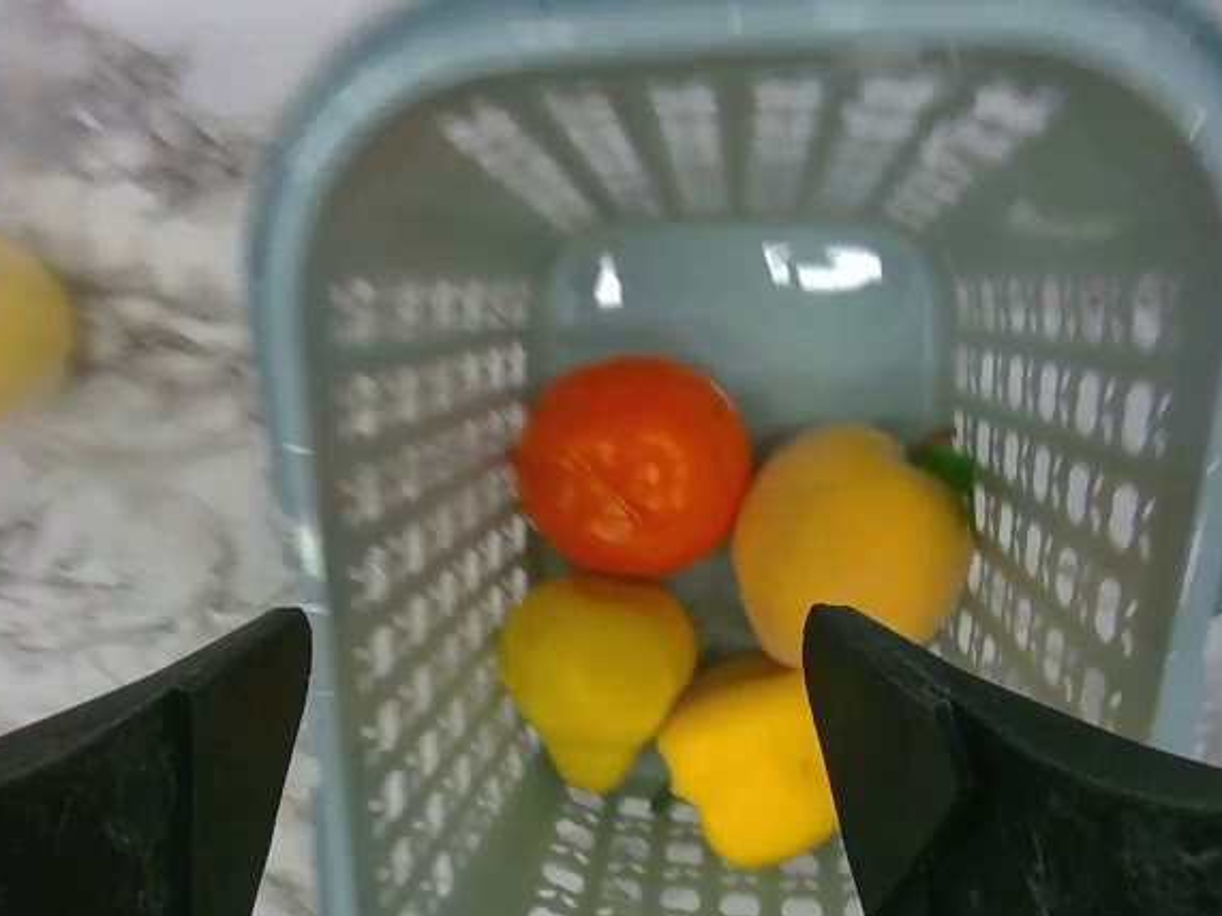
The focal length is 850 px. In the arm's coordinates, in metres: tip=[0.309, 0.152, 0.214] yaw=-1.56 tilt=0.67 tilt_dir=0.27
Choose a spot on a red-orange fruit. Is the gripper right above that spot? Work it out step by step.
Red-orange fruit: pixel (634, 467)
Where the gripper would land: (649, 474)
Error right in the picture: about -0.005 m
Error up in the picture: about 0.002 m
Picture right, in the arm's axes = (cos(yaw), sin(yaw)) = (cos(-1.56), sin(-1.56)) = (0.011, -1.000)
Picture up, in the arm's axes = (-sin(yaw), cos(yaw)) = (1.000, 0.011)
Move = error right * picture right + error up * picture up = -0.005 * (0.011, -1.000) + 0.002 * (1.000, 0.011) = (0.002, 0.005) m
New position = tip + move = (0.309, 0.152) + (0.002, 0.005) = (0.311, 0.157) m
Length of the move = sqrt(0.002^2 + 0.005^2) = 0.005 m
Lined up (within 0.02 m)? 0.005 < 0.02, so yes
